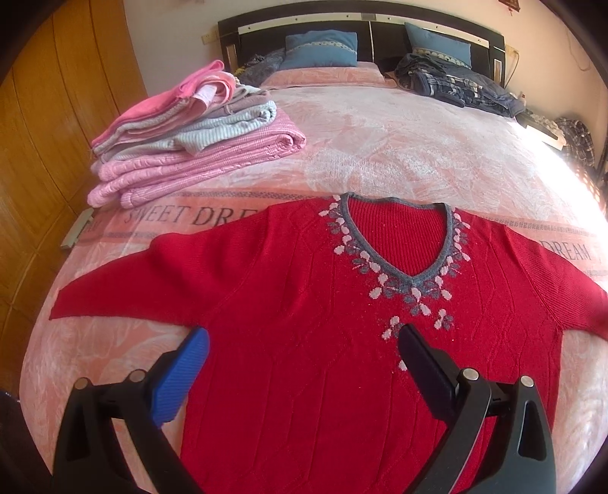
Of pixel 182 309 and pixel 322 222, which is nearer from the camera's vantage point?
pixel 182 309

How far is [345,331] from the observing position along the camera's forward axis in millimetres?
207

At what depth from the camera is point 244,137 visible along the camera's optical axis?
37.0 cm

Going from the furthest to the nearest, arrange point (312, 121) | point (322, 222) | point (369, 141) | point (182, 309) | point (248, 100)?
point (312, 121), point (369, 141), point (248, 100), point (322, 222), point (182, 309)

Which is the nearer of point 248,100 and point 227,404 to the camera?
point 227,404

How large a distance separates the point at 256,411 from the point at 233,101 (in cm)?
47.5

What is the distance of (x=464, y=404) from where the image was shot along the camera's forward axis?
0.049 meters

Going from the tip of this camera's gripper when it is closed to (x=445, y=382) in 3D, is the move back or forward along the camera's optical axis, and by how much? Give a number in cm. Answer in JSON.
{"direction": "back", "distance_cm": 6.6}

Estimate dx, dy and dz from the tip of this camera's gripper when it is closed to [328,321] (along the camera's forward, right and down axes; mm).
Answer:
(85, 25, 25)

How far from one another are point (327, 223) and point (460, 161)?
1.170 ft

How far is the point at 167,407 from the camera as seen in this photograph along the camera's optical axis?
0.063 m

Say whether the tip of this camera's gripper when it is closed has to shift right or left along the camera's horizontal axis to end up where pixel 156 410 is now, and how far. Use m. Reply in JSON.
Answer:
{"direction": "left", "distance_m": 0.050}

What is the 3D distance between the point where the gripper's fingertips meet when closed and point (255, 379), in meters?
0.103

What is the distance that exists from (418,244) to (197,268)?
0.276 metres

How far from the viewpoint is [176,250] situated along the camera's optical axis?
281 millimetres

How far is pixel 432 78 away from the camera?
679mm

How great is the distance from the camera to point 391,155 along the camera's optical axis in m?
0.403

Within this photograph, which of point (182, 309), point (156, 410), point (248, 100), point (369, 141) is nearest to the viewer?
point (156, 410)

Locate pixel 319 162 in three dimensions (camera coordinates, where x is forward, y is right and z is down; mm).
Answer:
(406, 29, -178)

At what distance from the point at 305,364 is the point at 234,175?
35.8 centimetres

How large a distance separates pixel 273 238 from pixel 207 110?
9.95 inches

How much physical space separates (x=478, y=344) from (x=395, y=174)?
0.972 ft

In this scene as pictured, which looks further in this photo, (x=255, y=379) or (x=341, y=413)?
(x=255, y=379)

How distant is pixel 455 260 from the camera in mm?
237

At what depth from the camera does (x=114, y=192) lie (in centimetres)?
36.0

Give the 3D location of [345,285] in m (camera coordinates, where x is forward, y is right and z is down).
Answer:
(0.238, 0.044, 0.028)

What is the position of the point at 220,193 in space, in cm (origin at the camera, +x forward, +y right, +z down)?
(37.6, -14.3, -11.2)
